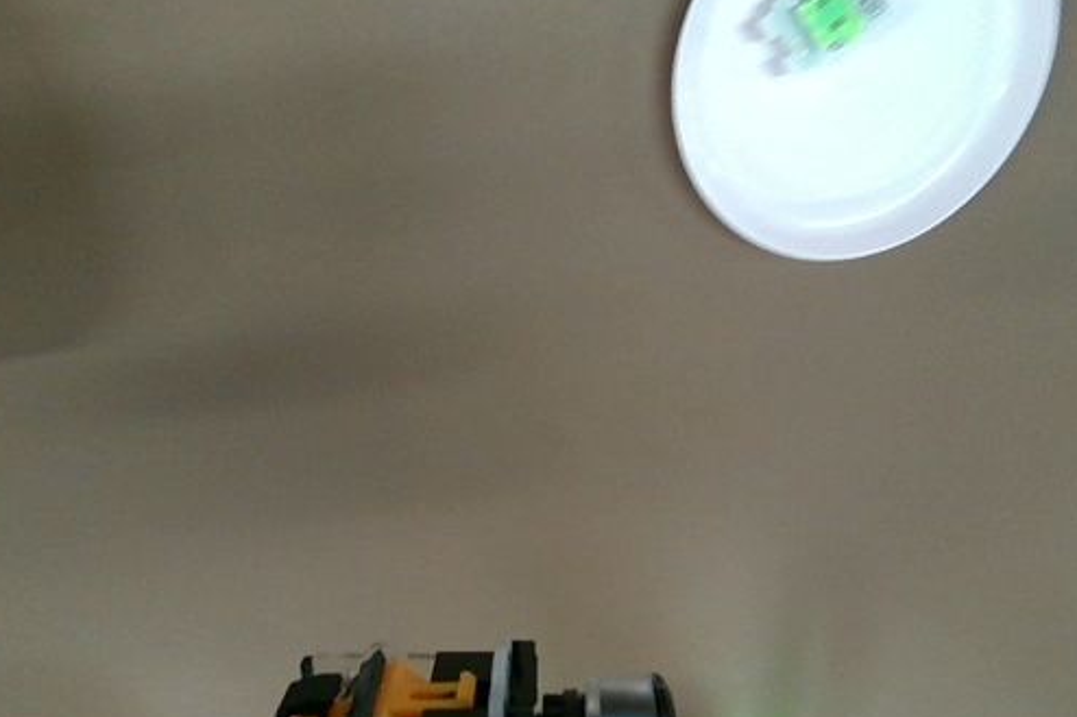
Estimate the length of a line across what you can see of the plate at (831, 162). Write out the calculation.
Real size ≈ 18.5 cm
Opposite edges: (672, 103), (1038, 103)
Apparent size = 1038 − 672 = 366 px
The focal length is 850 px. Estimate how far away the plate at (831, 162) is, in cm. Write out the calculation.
Distance from the camera = focal length × real size ÷ apparent size = 850 × 18.5 ÷ 366 = 43.0 cm
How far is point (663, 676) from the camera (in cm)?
64.6
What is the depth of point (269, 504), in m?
0.55
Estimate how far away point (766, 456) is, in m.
0.54
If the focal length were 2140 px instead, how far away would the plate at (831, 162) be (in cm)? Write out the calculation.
Distance from the camera = focal length × real size ÷ apparent size = 2140 × 18.5 ÷ 366 = 108.2 cm
